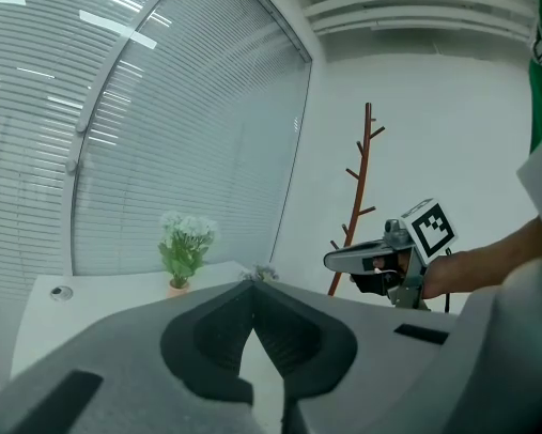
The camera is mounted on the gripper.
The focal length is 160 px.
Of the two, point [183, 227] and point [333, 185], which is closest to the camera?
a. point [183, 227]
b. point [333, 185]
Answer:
a
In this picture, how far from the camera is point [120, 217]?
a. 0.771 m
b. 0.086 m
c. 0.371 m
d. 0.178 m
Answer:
c
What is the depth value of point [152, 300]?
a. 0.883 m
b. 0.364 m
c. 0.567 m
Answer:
b
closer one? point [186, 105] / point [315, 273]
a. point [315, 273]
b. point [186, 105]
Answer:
b
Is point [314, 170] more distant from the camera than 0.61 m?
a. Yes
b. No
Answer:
a
